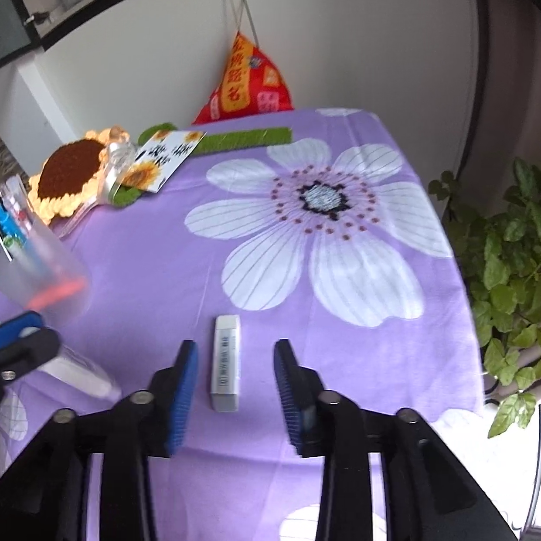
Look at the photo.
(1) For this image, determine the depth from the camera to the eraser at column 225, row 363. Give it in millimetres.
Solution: Roughly 164 mm
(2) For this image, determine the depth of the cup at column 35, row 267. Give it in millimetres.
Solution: Roughly 173 mm
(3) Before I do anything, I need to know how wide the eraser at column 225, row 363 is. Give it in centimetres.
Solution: Roughly 1.8 cm
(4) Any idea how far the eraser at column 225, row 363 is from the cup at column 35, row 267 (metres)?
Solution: Roughly 0.169 m
